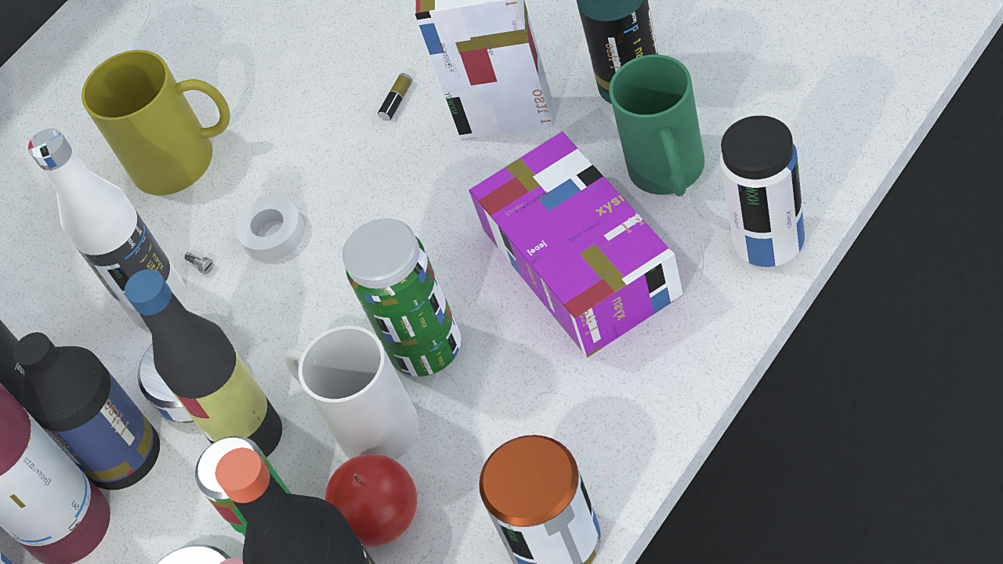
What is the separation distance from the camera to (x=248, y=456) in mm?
987

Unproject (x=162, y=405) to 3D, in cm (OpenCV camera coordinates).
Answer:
(-29.0, 10.6, 135.7)

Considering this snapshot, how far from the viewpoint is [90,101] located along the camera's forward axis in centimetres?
148.4

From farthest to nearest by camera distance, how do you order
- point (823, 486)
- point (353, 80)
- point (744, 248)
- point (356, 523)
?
1. point (823, 486)
2. point (353, 80)
3. point (744, 248)
4. point (356, 523)

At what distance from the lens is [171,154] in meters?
1.497

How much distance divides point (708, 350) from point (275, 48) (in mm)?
586

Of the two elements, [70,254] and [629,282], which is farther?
[70,254]

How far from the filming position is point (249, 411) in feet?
4.247

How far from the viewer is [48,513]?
49.77 inches

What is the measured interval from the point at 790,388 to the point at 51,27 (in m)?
1.088

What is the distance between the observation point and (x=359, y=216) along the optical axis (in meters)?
1.470

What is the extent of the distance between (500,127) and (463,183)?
0.065 m

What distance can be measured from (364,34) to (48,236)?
14.59 inches

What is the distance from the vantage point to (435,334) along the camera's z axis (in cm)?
131.1

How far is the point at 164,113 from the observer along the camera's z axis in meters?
1.465

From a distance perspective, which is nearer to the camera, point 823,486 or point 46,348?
point 46,348

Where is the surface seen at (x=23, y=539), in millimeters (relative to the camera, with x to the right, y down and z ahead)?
(-388, 209, 1286)
